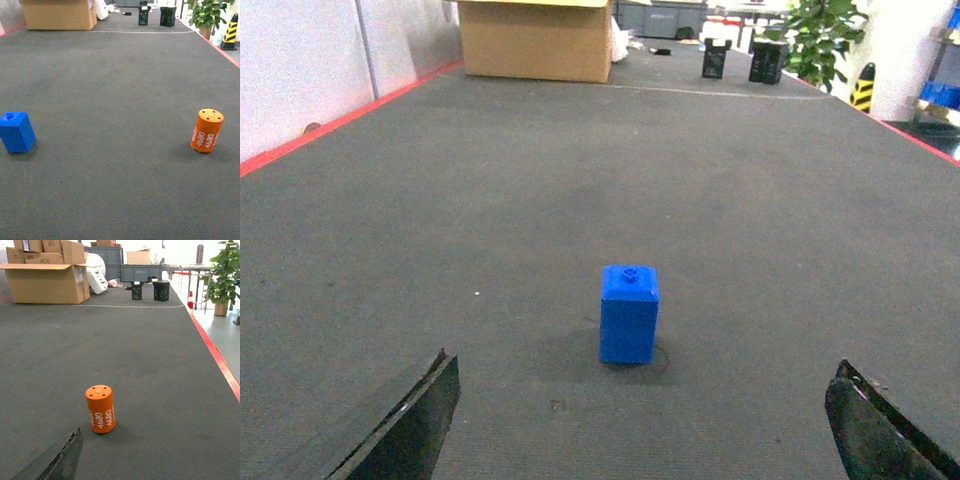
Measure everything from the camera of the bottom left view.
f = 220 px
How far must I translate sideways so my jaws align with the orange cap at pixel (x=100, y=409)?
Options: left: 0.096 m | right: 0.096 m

left: 0.096 m

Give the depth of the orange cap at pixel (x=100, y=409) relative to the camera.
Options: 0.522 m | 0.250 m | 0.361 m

0.361 m

